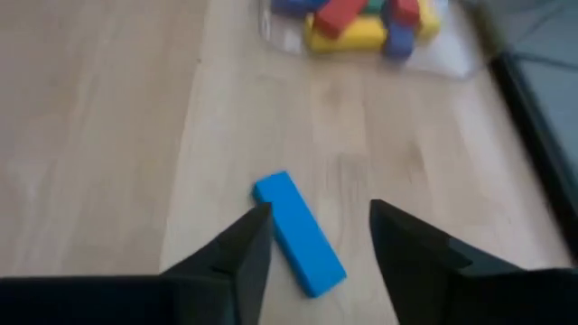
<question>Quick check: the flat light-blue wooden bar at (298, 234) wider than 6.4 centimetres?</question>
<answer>no</answer>
